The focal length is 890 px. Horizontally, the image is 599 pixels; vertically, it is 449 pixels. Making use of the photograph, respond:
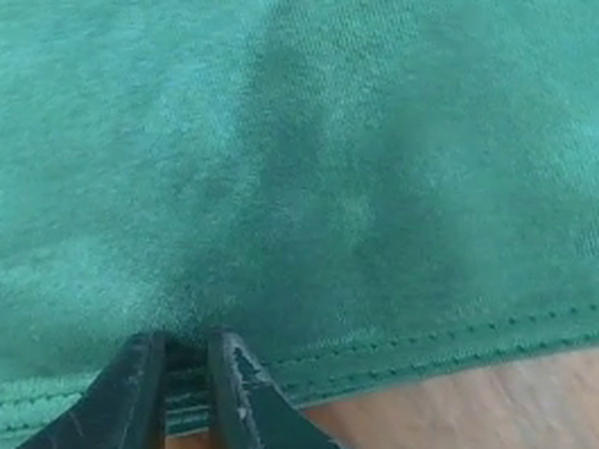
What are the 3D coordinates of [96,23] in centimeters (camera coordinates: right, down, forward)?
(-3.3, -3.2, 14.1)

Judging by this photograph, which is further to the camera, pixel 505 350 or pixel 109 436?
pixel 505 350

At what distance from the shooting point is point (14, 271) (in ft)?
0.49

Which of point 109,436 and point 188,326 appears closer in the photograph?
point 109,436

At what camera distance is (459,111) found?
0.469ft

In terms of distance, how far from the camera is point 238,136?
0.14 meters

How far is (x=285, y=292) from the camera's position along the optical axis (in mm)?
148

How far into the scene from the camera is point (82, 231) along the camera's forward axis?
0.15m

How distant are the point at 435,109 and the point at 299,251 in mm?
31

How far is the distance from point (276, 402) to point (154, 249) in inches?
1.85

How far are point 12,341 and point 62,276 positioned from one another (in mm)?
17

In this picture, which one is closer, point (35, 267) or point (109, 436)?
point (109, 436)

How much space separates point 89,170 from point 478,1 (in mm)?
67

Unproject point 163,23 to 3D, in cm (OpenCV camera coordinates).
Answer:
(-2.2, -3.2, 14.1)

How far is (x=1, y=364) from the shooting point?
155 mm

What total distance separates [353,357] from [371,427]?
0.01 meters

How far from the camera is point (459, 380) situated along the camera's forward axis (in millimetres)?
152

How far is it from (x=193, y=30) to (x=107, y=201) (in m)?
0.03

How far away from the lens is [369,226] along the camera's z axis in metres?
0.15

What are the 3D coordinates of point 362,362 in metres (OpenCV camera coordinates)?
(0.010, 0.023, 0.151)

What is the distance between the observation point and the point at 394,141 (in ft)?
0.47
